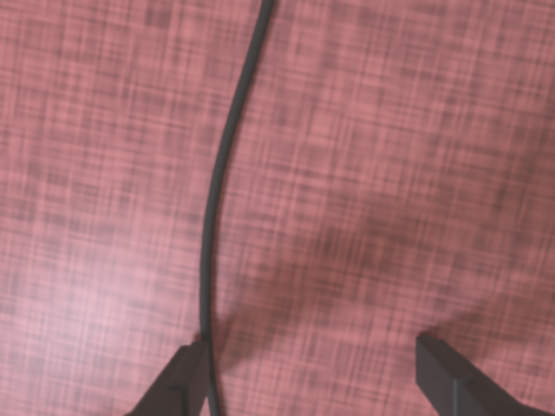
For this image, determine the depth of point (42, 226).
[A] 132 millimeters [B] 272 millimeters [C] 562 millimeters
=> [A]
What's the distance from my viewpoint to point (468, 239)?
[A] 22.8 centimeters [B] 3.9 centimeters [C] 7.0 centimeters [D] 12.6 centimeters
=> [D]
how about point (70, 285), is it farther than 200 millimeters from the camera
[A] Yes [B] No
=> [B]
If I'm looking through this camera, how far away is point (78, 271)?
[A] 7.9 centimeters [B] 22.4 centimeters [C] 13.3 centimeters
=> [C]
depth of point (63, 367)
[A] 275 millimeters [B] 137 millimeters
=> [B]
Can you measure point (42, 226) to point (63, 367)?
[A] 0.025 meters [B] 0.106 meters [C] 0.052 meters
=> [C]
